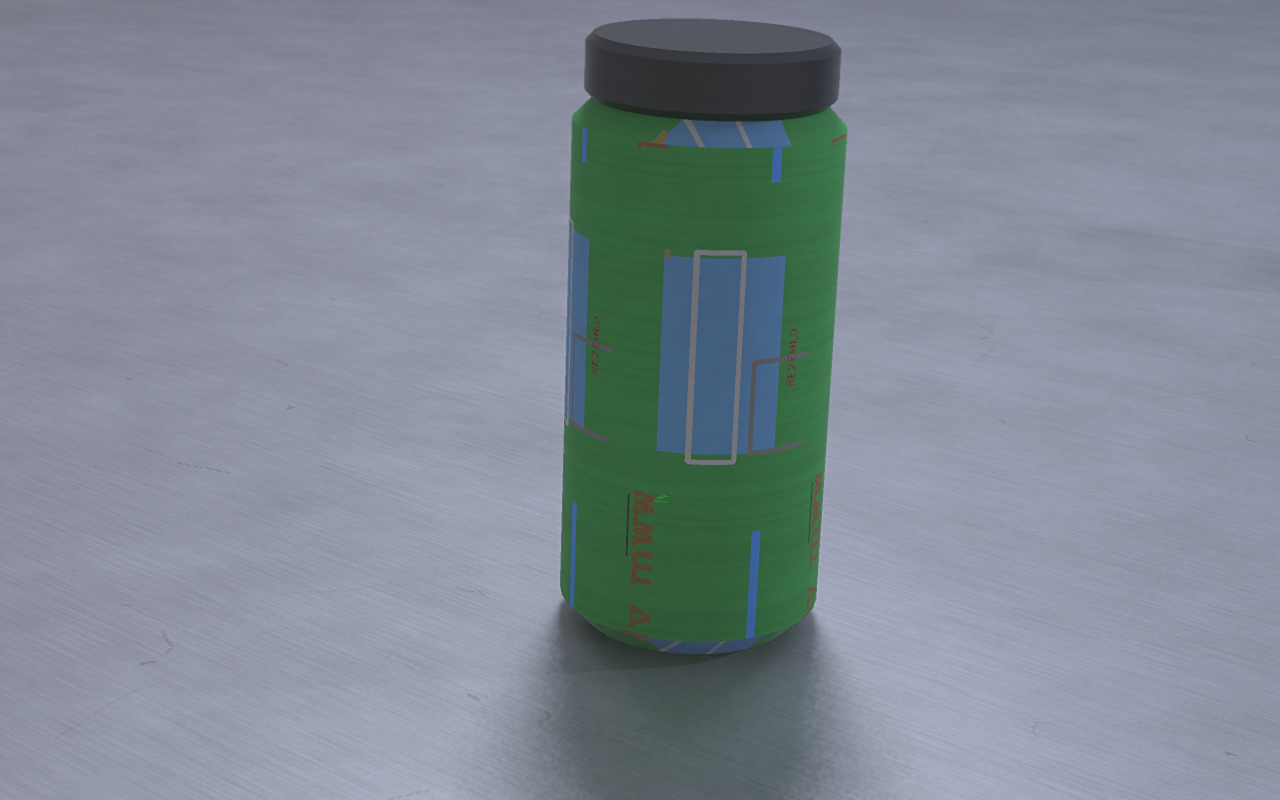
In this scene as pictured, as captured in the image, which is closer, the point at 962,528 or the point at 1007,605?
the point at 1007,605

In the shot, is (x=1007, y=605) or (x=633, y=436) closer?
(x=633, y=436)

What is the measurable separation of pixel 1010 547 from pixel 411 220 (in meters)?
0.42

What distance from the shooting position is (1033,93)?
4.289ft

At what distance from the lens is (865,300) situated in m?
0.81

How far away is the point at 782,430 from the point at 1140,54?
1090 millimetres

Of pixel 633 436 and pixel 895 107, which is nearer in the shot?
pixel 633 436

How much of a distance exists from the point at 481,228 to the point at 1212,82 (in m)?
0.66

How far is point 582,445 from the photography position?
1.610 feet

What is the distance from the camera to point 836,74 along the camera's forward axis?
47.1 cm

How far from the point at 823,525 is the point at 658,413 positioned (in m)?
0.12

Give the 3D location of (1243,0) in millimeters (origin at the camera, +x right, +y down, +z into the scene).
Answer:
(532, -352, 1831)

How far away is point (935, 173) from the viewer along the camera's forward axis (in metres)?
1.06

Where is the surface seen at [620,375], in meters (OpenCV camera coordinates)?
(-0.004, -0.006, 0.476)

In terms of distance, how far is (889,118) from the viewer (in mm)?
1204

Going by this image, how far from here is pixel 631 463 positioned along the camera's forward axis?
18.91 inches

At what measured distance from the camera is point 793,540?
0.49 meters
